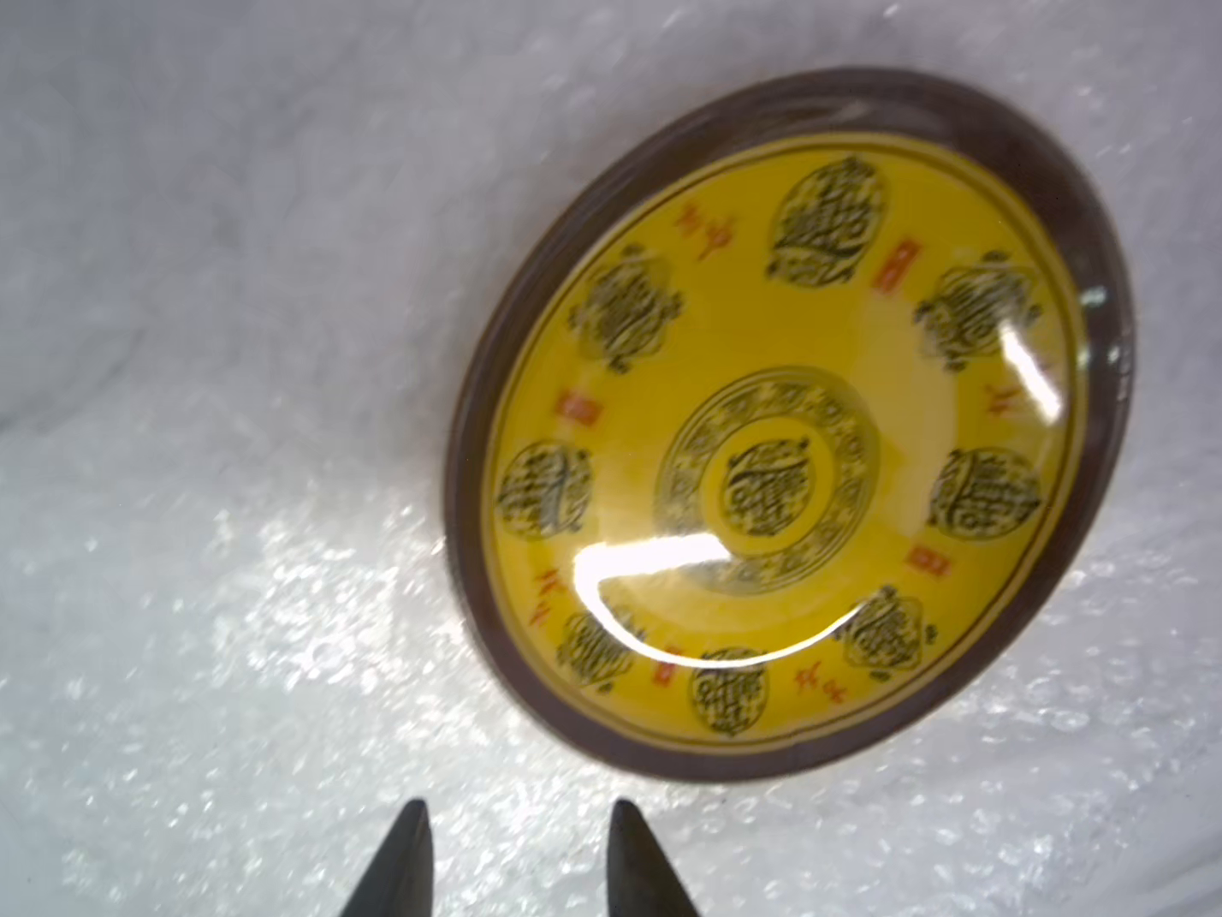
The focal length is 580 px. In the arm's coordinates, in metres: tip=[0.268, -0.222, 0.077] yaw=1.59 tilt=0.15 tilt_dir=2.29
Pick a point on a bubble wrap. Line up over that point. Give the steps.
Bubble wrap: pixel (229, 211)
Spot straight below the gripper: (507, 636)
Error right in the image ≈ -0.051 m
Error up in the image ≈ 0.092 m
Image right, in the arm's axes = (cos(yaw), sin(yaw)) = (cos(1.59), sin(1.59)) = (-0.019, 1.000)
Image up, in the arm's axes = (-sin(yaw), cos(yaw)) = (-1.000, -0.019)
Move = error right * image right + error up * image up = -0.051 * (-0.019, 1.000) + 0.092 * (-1.000, -0.019) = (-0.091, -0.053) m
Target = tip + move = (0.268, -0.222) + (-0.091, -0.053) = (0.177, -0.275) m
Length of the move = sqrt((-0.091)^2 + (-0.053)^2) = 0.105 m
Lined up before the move (within 0.02 m)? 0.105 >= 0.02, so no
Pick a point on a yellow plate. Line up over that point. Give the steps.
Yellow plate: pixel (789, 422)
Spot straight below the gripper: (507, 636)
Error right in the image ≈ 0.068 m
Error up in the image ≈ 0.050 m
Image right, in the arm's axes = (cos(yaw), sin(yaw)) = (cos(1.59), sin(1.59)) = (-0.019, 1.000)
Image up, in the arm's axes = (-sin(yaw), cos(yaw)) = (-1.000, -0.019)
Move = error right * image right + error up * image up = 0.068 * (-0.019, 1.000) + 0.050 * (-1.000, -0.019) = (-0.051, 0.067) m
Target = tip + move = (0.268, -0.222) + (-0.051, 0.067) = (0.217, -0.155) m
Length of the move = sqrt((-0.051)^2 + 0.067^2) = 0.084 m
Lined up before the move (within 0.02 m)? 0.084 >= 0.02, so no
